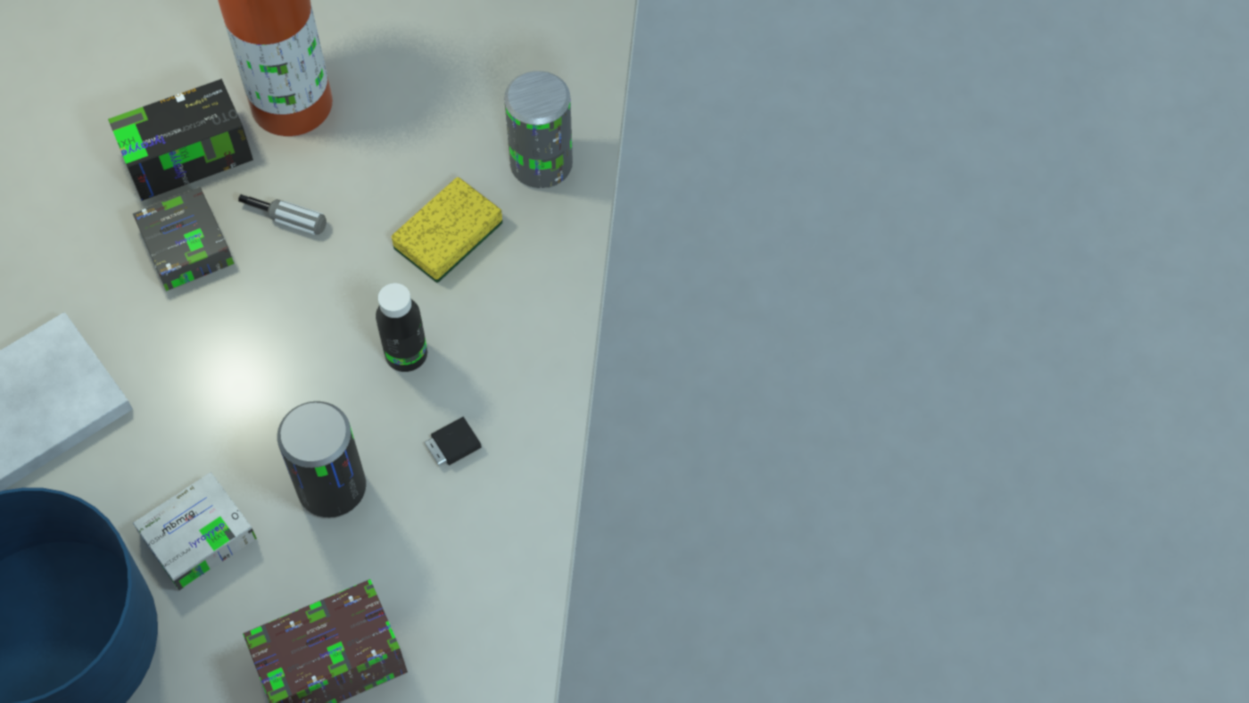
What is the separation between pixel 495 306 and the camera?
1.795 meters

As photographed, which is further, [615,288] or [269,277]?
[615,288]

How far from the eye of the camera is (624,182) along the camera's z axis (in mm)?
2936

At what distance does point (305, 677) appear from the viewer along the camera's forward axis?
1.541 meters

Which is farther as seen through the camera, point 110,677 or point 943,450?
point 943,450

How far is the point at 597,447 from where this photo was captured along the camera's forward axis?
2705 mm

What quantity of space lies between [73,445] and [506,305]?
17.38 inches

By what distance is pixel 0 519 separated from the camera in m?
1.604

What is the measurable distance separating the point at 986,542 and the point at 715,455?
0.421 metres

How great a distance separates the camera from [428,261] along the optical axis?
179.1 centimetres

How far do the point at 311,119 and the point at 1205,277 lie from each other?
1599 millimetres

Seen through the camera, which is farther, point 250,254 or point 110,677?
point 250,254

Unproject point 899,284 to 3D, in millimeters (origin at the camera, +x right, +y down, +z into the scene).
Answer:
(440, -108, 2846)

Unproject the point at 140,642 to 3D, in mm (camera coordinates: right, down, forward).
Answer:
(-428, 257, 1573)

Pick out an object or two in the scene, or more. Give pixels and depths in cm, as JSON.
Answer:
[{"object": "screwdriver", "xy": [289, 214], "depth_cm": 182.0}, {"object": "can", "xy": [322, 459], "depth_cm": 157.9}]

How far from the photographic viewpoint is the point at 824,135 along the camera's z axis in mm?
2984

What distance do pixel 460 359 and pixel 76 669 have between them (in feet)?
1.516

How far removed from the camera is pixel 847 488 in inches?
105.31
